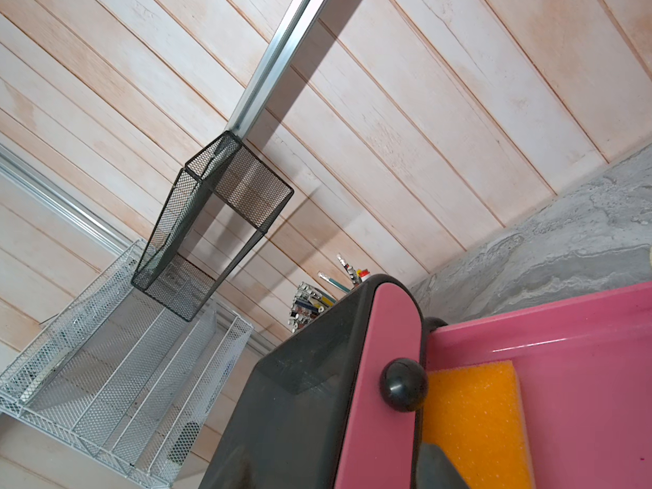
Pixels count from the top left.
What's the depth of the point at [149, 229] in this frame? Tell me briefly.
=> The camera is 83.1 cm from the point at [149, 229].
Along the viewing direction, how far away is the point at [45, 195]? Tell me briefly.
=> Looks like 81.1 cm.
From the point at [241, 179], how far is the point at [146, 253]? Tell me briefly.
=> That's roughly 20.2 cm.
